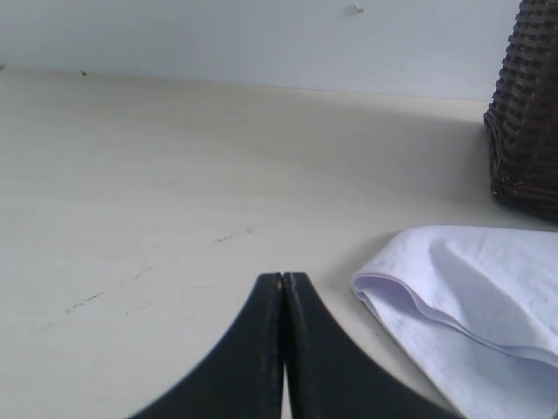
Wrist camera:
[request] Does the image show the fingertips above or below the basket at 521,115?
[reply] below
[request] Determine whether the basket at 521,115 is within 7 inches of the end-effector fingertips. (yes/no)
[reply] no
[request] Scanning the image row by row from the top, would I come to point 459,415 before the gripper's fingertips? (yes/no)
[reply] no
